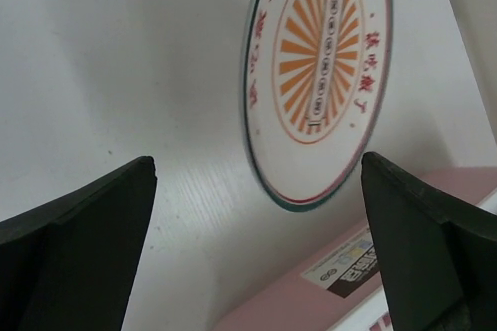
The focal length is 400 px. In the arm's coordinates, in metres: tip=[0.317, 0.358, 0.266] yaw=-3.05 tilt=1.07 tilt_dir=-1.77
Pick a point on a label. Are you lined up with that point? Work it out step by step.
Label: at (351, 264)
Where the gripper would land if lowered straight down: (147, 163)
Error right in the picture ≈ 0.169 m
Error up in the picture ≈ -0.094 m
Picture right, in the arm's axes = (cos(yaw), sin(yaw)) = (cos(-3.05), sin(-3.05)) = (-0.996, -0.091)
Picture up, in the arm's axes = (-sin(yaw), cos(yaw)) = (0.091, -0.996)
Move = error right × picture right + error up × picture up = 0.169 × (-0.996, -0.091) + (-0.094) × (0.091, -0.996) = (-0.177, 0.078) m
Target = tip + move = (0.317, 0.358) + (-0.177, 0.078) = (0.140, 0.436) m
Distance to move = √((-0.177)² + 0.078²) = 0.193 m
Lined up (within 0.02 m)? 0.193 ≥ 0.02, so no
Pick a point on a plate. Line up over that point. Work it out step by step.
Plate: at (317, 44)
Where the gripper would land if lowered straight down: (147, 163)
Error right in the picture ≈ 0.064 m
Error up in the picture ≈ 0.068 m
Picture right, in the arm's axes = (cos(yaw), sin(yaw)) = (cos(-3.05), sin(-3.05)) = (-0.996, -0.091)
Picture up, in the arm's axes = (-sin(yaw), cos(yaw)) = (0.091, -0.996)
Move = error right × picture right + error up × picture up = 0.064 × (-0.996, -0.091) + 0.068 × (0.091, -0.996) = (-0.058, -0.074) m
Target = tip + move = (0.317, 0.358) + (-0.058, -0.074) = (0.259, 0.284) m
Distance to move = √((-0.058)² + (-0.074)²) = 0.094 m
Already lined up (within 0.02 m)? 0.094 ≥ 0.02, so no
